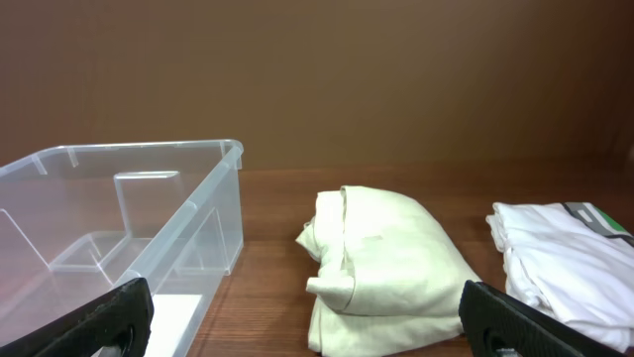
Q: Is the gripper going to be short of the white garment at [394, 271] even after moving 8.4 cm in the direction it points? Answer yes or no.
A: Yes
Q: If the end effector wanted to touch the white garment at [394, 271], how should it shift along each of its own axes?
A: Right by 66 mm, then down by 111 mm, then forward by 140 mm
